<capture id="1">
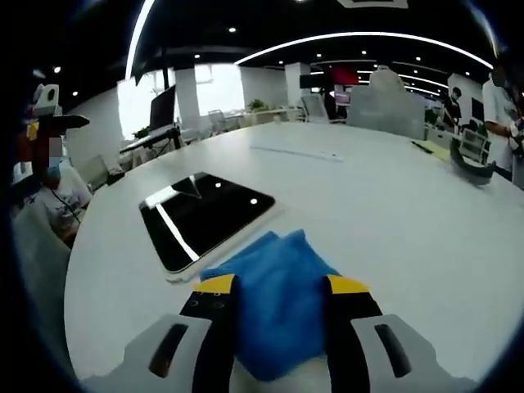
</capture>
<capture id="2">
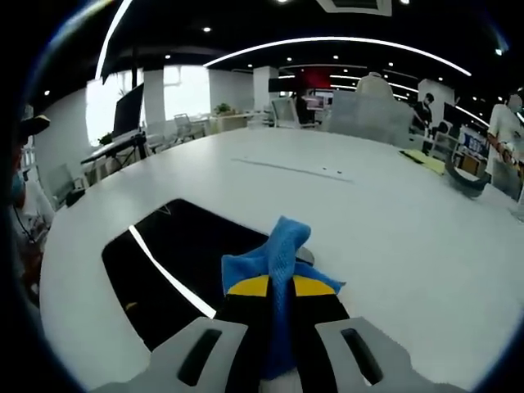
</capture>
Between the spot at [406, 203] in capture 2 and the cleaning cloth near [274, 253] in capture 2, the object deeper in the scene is the spot at [406, 203] in capture 2.
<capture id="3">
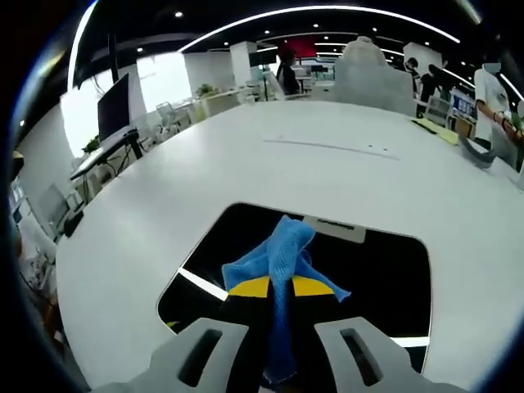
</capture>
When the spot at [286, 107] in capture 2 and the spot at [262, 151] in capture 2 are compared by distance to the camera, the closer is the spot at [262, 151] in capture 2.
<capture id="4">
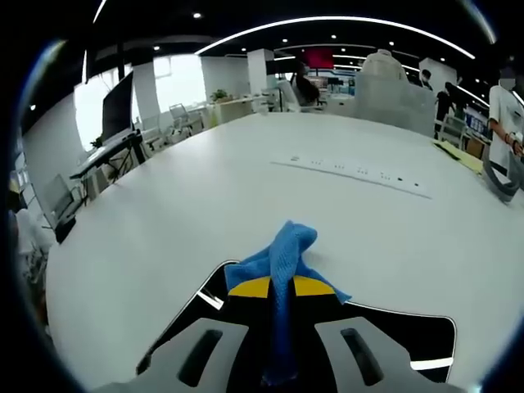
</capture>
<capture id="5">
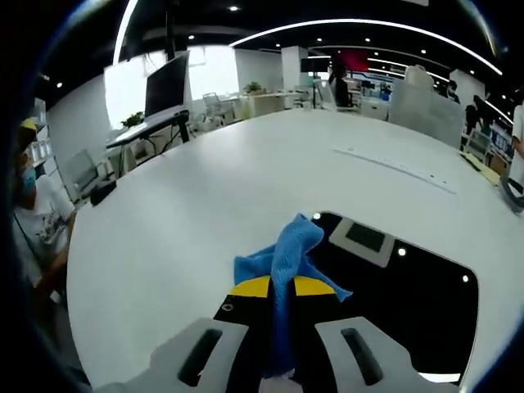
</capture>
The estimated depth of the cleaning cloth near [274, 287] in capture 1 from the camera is 10 cm.
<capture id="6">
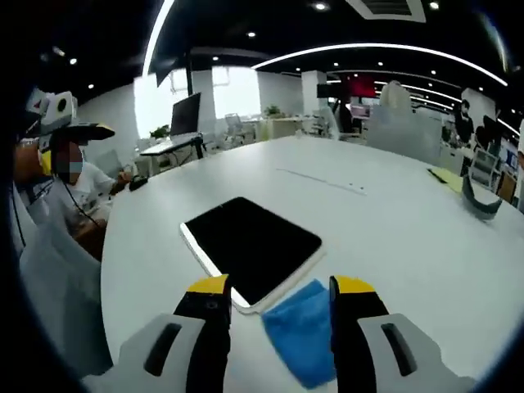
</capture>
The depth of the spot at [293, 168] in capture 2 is 36 cm.
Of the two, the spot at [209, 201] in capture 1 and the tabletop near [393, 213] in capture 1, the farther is the spot at [209, 201] in capture 1.
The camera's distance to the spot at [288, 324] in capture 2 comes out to 7 cm.
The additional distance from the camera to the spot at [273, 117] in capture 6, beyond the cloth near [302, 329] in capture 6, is 377 cm.
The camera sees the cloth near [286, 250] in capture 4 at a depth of 11 cm.
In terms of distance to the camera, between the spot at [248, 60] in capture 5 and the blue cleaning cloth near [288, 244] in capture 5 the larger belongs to the spot at [248, 60] in capture 5.
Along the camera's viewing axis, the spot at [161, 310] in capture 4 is 11 cm out.
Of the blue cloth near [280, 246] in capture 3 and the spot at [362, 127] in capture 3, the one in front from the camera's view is the blue cloth near [280, 246] in capture 3.
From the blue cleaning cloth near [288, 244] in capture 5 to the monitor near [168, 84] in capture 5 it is 75 cm.
